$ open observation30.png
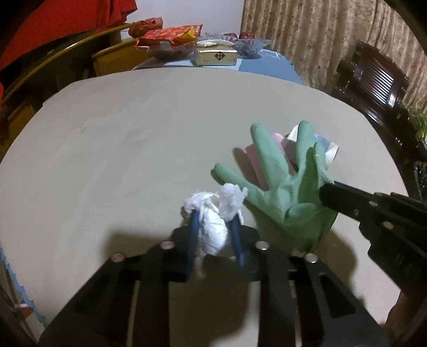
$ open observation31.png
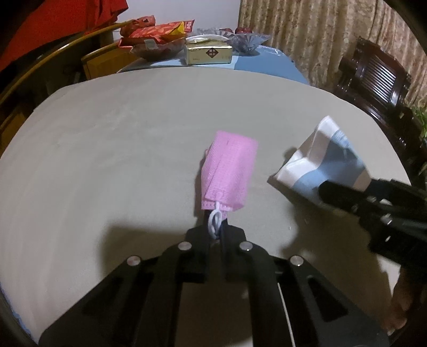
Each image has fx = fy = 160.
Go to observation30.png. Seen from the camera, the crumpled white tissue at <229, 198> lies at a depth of 4.3 inches.
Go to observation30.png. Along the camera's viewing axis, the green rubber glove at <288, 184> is 5.0 inches out.
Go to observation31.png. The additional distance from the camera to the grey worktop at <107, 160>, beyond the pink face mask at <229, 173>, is 1.6 inches.
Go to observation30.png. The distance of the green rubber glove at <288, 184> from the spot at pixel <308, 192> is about 0.7 inches.
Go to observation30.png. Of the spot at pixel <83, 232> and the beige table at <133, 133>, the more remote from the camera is the beige table at <133, 133>.
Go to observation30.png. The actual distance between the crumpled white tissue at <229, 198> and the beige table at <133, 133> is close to 7.1 inches.
